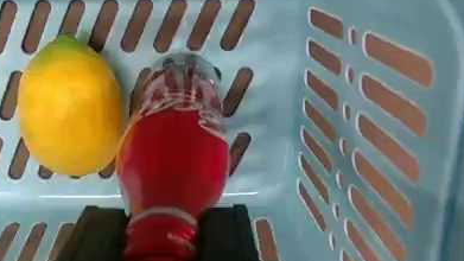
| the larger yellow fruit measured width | 6.0 cm. |
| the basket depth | 18.7 cm. |
